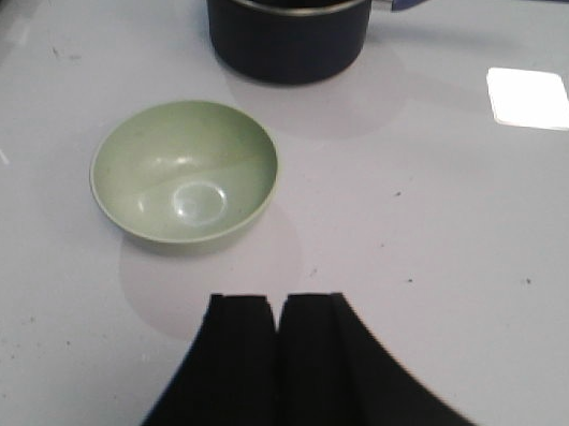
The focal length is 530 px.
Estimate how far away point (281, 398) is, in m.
0.087
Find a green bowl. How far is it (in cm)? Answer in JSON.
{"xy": [183, 176], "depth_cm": 44.9}
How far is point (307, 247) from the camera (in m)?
0.410
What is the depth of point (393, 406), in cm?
7.8
